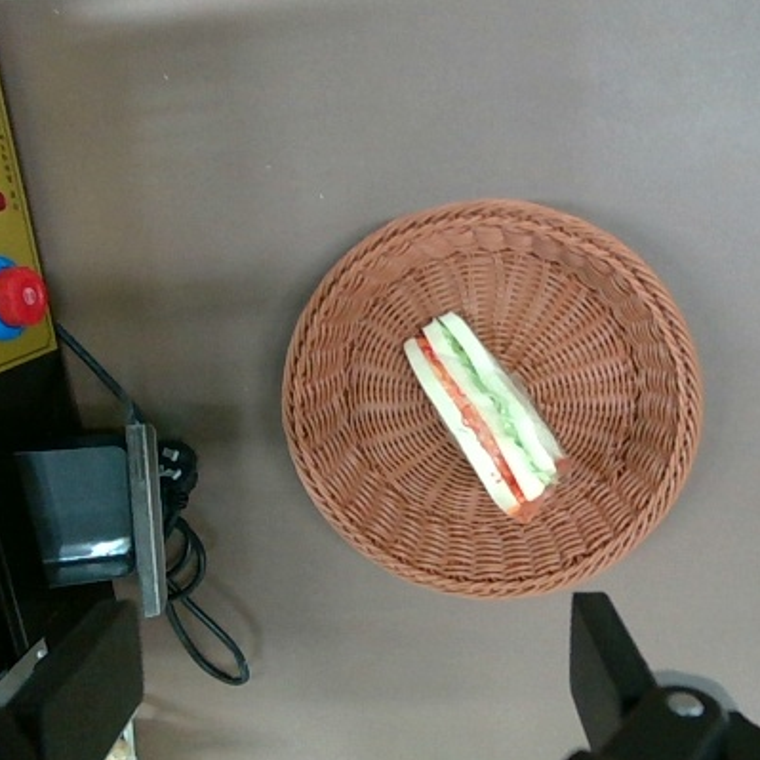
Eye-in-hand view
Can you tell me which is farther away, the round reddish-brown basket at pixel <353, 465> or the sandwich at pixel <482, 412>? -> Probably the round reddish-brown basket.
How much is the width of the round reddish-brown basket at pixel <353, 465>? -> About 29 centimeters, judging by the image.
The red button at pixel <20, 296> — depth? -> Approximately 52 centimeters.
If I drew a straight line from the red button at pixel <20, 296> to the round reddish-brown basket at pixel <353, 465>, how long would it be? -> Estimated: 26 centimeters.
